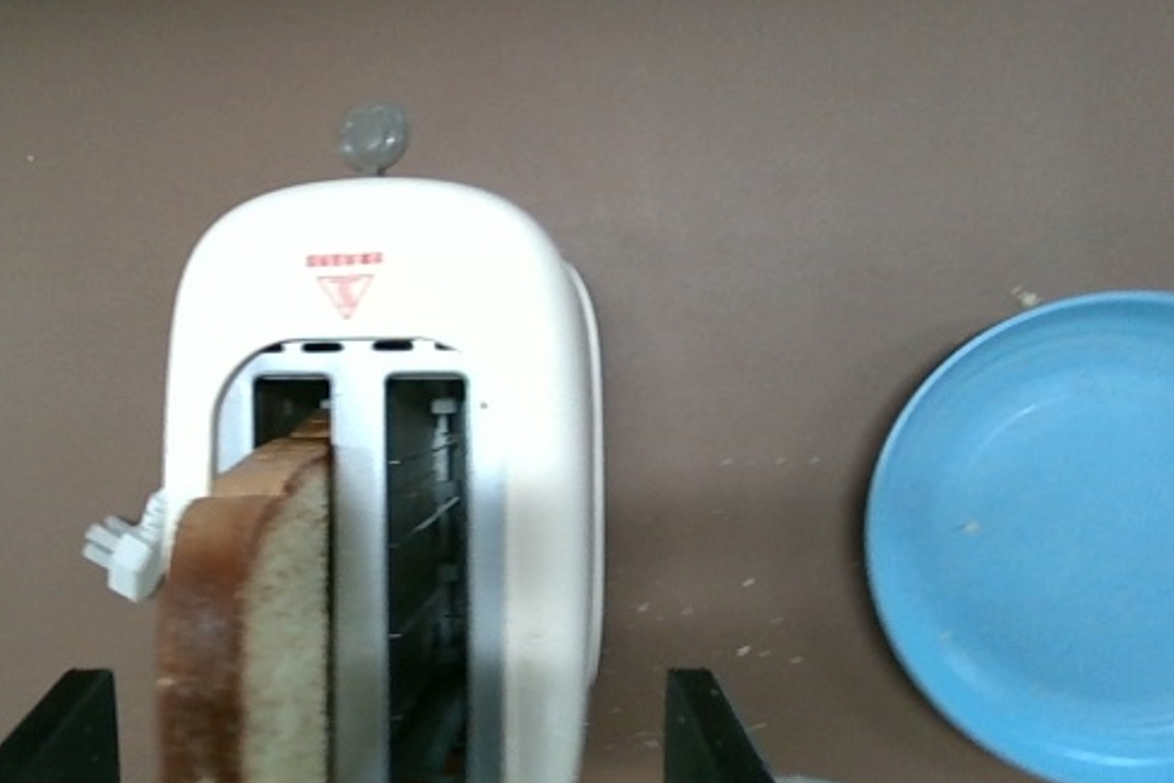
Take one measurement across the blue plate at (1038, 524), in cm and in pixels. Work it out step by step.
Actual size ≈ 18.6 cm
Opposite edges: (1039, 308), (1039, 774)
Size in pixels = 774 − 308 = 466 px
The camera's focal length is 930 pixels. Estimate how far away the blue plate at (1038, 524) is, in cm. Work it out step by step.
Depth = focal length × actual size / size in pixels = 930 × 18.6 / 466 = 37.1 cm
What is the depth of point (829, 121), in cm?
41.0
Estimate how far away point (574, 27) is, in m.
0.43
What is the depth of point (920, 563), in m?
0.39
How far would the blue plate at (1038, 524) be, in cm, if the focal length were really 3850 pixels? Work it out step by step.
Depth = focal length × actual size / size in pixels = 3850 × 18.6 / 466 = 153.7 cm
